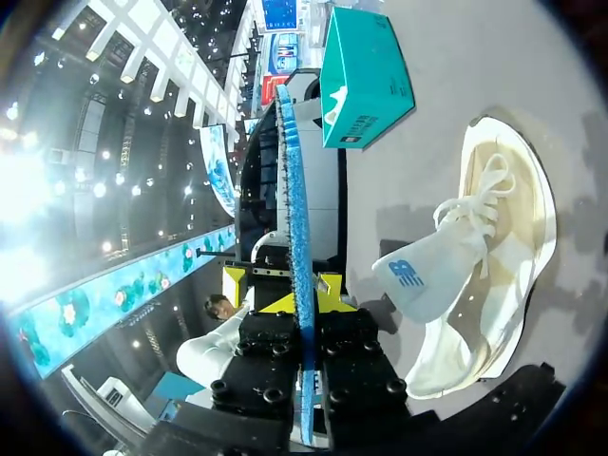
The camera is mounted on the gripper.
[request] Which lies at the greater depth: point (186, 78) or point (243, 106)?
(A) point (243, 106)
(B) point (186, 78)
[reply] A
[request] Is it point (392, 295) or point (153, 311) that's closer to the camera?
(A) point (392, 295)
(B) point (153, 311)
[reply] A
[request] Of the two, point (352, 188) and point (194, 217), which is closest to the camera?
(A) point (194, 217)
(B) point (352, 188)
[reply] B
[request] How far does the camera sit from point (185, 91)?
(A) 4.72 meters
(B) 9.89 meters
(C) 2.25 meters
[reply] A
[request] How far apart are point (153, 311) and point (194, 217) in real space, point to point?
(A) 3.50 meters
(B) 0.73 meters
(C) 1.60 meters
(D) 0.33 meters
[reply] A
